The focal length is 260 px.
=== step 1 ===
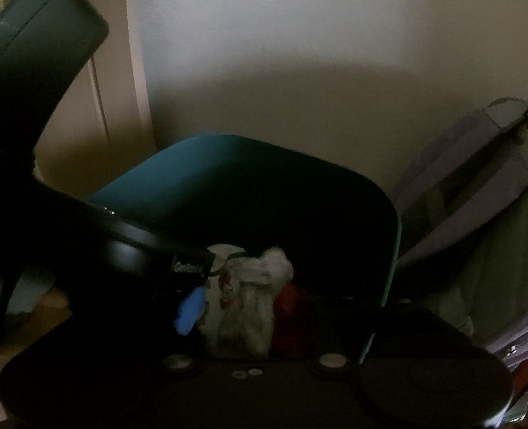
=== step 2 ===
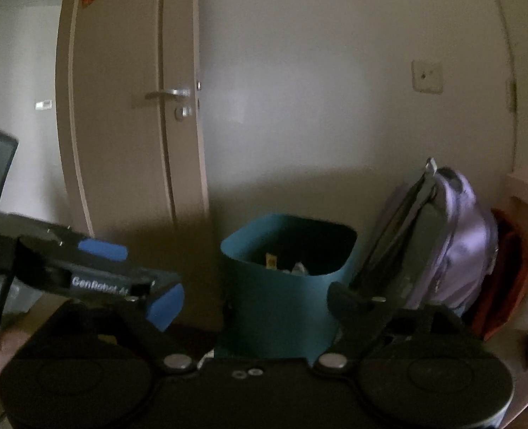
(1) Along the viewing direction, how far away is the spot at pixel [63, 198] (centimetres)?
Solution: 186.4 cm
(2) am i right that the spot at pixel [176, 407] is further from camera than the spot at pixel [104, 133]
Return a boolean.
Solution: false
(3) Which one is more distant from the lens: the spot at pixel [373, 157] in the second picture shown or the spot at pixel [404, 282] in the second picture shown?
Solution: the spot at pixel [373, 157] in the second picture shown
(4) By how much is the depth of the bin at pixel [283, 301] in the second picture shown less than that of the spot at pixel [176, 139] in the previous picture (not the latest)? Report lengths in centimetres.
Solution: 25.0 cm
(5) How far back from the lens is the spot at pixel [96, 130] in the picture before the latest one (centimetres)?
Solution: 55.1 cm
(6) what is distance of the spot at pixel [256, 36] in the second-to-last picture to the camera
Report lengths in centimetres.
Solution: 39.1 cm
